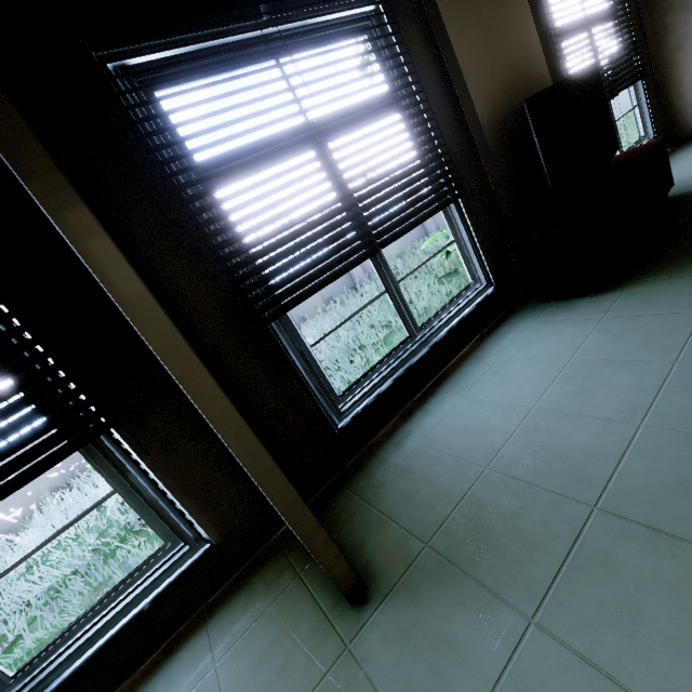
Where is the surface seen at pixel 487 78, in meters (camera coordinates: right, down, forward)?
(1.22, -2.31, 2.99)

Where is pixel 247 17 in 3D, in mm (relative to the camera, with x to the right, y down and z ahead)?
(-567, -1879, 1981)

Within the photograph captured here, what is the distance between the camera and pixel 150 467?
5.95 ft

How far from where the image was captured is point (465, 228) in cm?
297

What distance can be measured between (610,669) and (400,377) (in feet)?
6.02

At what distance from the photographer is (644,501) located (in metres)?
1.29

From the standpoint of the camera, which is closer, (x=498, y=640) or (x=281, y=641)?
(x=498, y=640)

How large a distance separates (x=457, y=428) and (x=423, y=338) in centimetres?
82

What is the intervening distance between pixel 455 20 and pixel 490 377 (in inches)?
113

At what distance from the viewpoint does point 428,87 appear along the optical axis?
2.78 m

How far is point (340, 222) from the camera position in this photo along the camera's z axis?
7.63 ft

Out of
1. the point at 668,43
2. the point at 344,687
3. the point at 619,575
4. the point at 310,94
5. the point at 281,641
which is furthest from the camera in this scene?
the point at 668,43

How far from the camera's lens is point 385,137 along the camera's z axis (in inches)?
99.3

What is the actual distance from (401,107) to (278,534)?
3123 millimetres

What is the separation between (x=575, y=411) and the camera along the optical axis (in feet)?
5.98

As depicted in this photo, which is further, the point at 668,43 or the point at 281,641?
the point at 668,43

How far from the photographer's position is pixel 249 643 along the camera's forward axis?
1607 millimetres

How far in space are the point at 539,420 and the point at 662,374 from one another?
62 centimetres

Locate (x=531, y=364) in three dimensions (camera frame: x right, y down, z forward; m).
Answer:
(1.26, 0.13, 2.36)

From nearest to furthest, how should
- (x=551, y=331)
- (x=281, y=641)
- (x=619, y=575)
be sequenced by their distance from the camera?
1. (x=619, y=575)
2. (x=281, y=641)
3. (x=551, y=331)

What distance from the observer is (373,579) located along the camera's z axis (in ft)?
5.17

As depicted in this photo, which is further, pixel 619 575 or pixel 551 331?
pixel 551 331

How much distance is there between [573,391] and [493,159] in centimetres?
219
